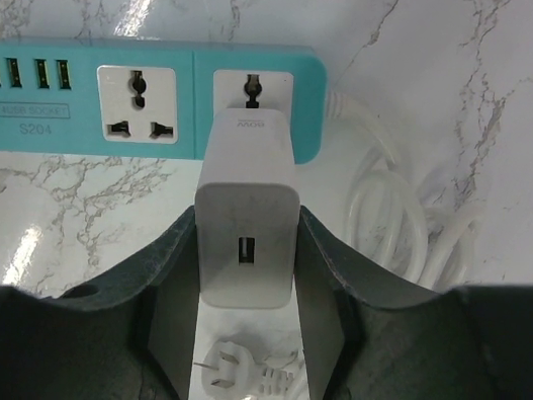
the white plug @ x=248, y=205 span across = 1.2 inches
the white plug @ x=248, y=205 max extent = 3.0 inches
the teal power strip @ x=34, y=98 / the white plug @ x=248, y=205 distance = 4.5 inches
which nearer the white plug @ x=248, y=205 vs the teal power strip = The white plug
